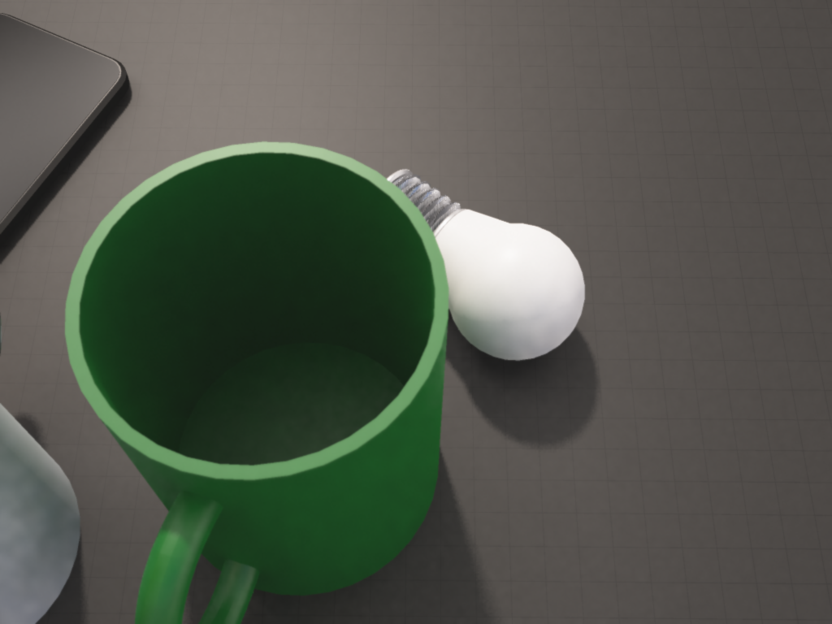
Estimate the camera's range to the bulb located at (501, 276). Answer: About 29.8 centimeters.
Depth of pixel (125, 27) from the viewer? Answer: Around 39.7 centimeters.
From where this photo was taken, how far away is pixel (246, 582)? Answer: 26.9 centimeters.
